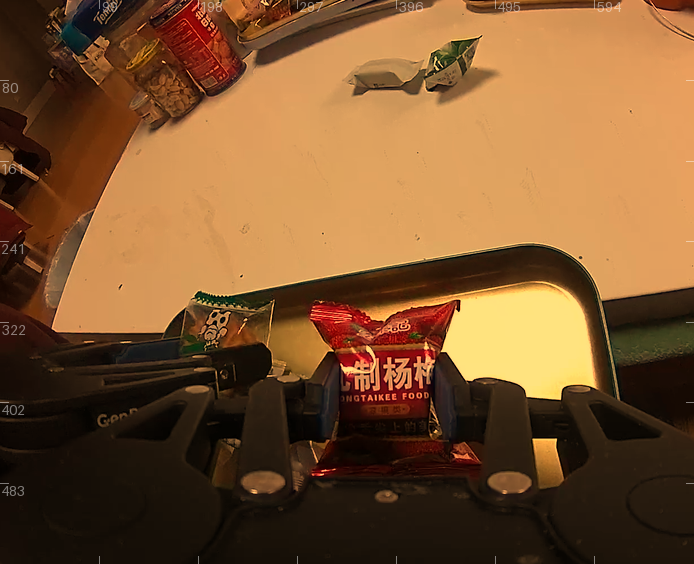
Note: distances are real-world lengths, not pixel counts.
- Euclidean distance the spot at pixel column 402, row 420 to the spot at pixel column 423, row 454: 1.3 centimeters
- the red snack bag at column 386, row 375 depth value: 13.0 centimeters
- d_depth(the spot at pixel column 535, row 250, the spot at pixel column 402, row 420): 7.9 centimeters
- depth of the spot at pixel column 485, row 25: 37.6 centimeters
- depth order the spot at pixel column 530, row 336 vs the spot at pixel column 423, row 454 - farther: the spot at pixel column 530, row 336
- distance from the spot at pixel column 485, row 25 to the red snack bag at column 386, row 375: 41.6 centimeters
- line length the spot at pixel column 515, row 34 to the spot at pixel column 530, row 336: 32.0 centimeters
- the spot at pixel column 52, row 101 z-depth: 311.8 centimeters
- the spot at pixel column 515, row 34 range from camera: 35.0 centimeters
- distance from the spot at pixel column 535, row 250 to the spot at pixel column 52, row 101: 455.5 centimeters
